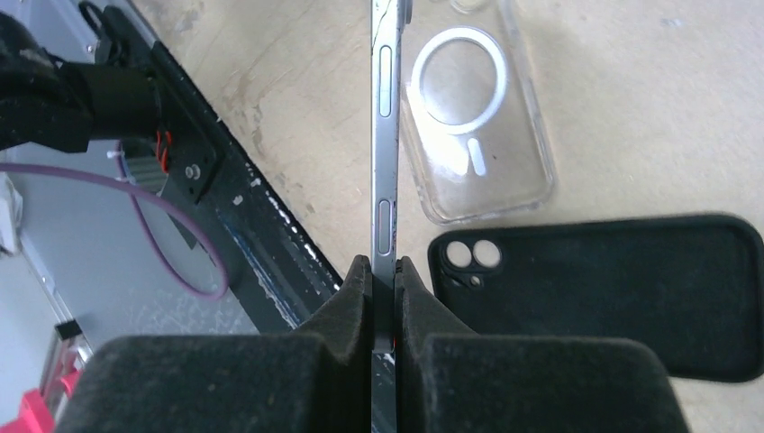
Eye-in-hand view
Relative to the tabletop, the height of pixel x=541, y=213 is 0.0 cm.
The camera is 21.2 cm above the tabletop.
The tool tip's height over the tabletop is 9.2 cm.
